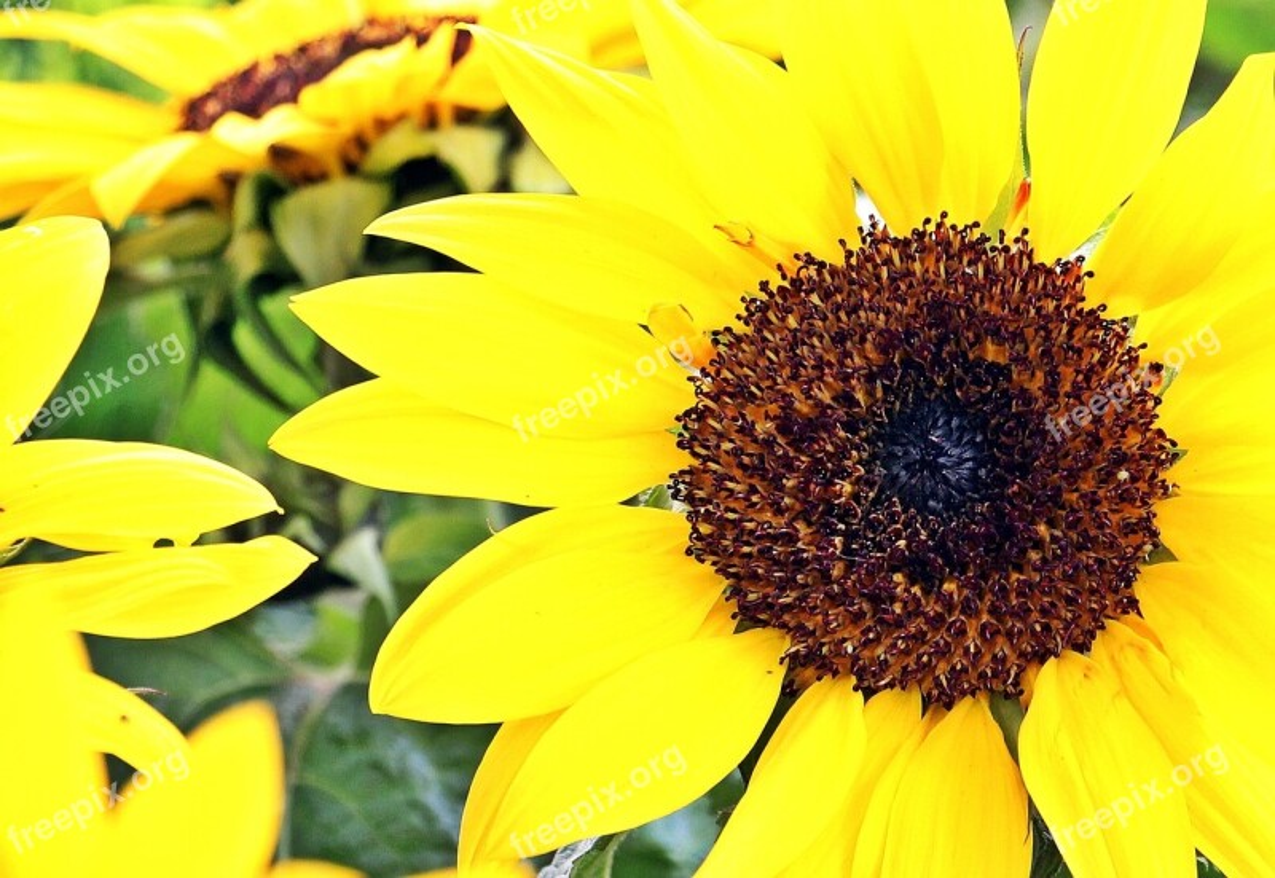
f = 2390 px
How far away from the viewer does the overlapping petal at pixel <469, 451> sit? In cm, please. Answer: The depth is 36.8 centimetres.
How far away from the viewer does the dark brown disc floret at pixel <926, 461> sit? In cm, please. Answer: The depth is 34.8 centimetres.
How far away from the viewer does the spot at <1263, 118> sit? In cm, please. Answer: The depth is 33.3 centimetres.
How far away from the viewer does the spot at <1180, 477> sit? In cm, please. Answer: The depth is 34.3 centimetres.
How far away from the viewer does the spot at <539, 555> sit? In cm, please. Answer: The depth is 36.7 centimetres.
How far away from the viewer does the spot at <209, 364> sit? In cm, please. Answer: The depth is 45.7 centimetres.
